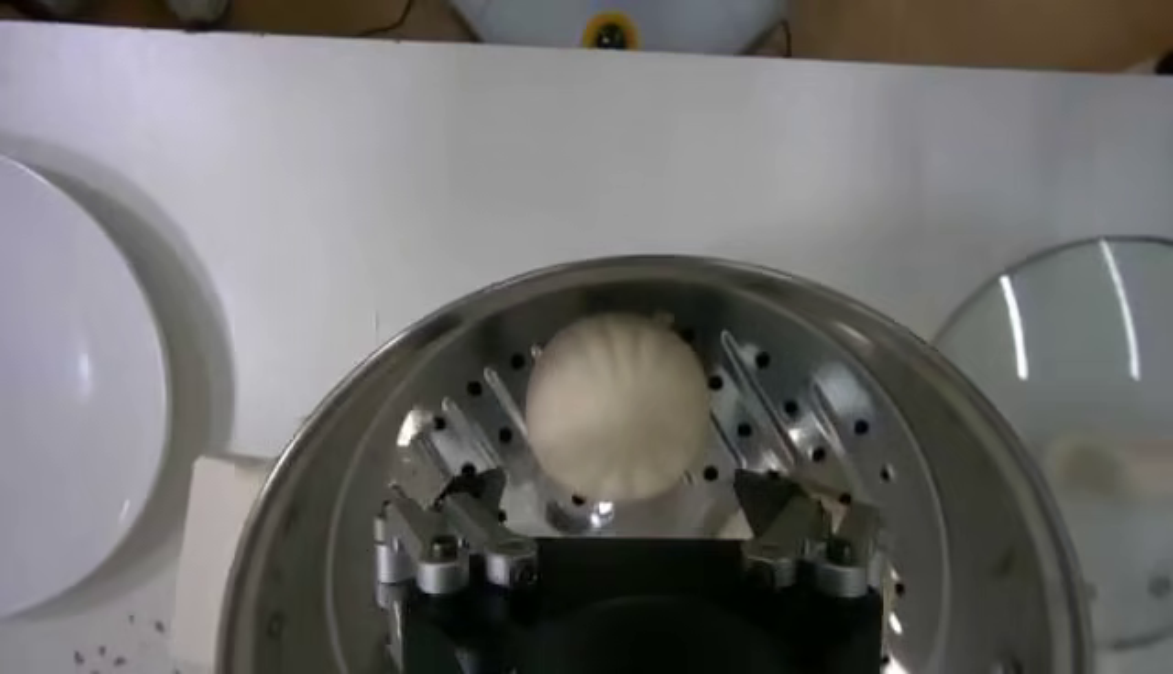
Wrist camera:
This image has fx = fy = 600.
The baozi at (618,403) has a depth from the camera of 22 centimeters.
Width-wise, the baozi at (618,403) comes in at 7 centimeters.
